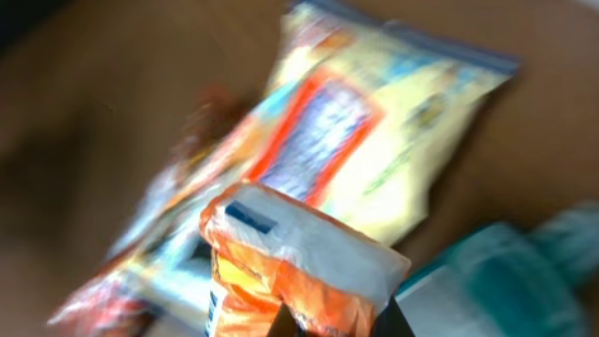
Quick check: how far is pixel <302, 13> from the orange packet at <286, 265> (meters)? I'd say 0.198 m.
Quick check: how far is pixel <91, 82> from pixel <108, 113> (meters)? I'd say 0.037 m.
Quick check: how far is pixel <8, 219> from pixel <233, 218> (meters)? I'd say 0.301 m.
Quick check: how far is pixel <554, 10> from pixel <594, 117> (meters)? I'd say 0.082 m.
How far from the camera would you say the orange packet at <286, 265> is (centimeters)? Its depth is about 8.5 cm.
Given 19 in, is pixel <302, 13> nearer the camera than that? Yes.
